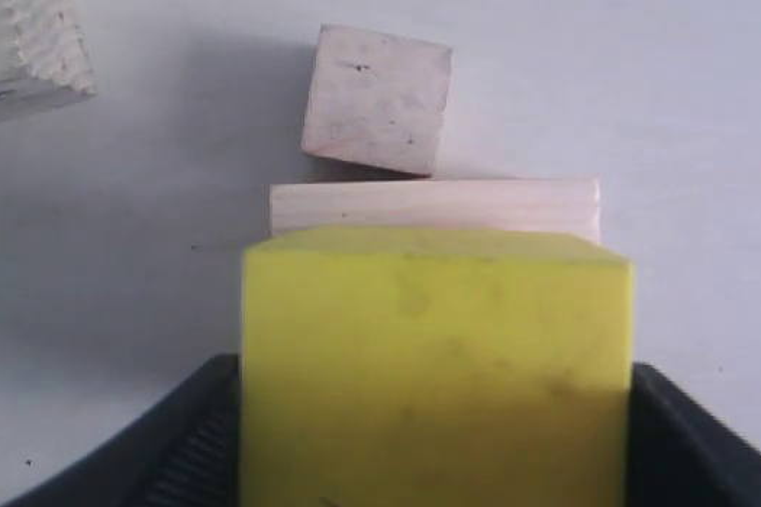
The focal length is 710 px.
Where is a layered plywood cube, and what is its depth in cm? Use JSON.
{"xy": [31, 65], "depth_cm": 19.1}
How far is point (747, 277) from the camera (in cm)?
26.0
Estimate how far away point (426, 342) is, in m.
0.10
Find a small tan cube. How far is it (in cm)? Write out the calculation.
Position in the image: (379, 94)
Opposite edges: (311, 87), (443, 112)
Size in pixels = √((443 − 311)² + (112 − 87)²) = 134 px
Physical size ≈ 3.8 cm
Depth = focal length × physical size / size in pixels = 710 × 3.8 / 134 = 20.1 cm
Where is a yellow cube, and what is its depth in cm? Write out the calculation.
Position in the image: (437, 375)
Opposite edges: (244, 413), (625, 418)
Size in pixels = √((625 − 244)² + (418 − 413)²) = 381 px
Physical size ≈ 5.3 cm
Depth = focal length × physical size / size in pixels = 710 × 5.3 / 381 = 9.9 cm
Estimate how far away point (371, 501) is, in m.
0.10
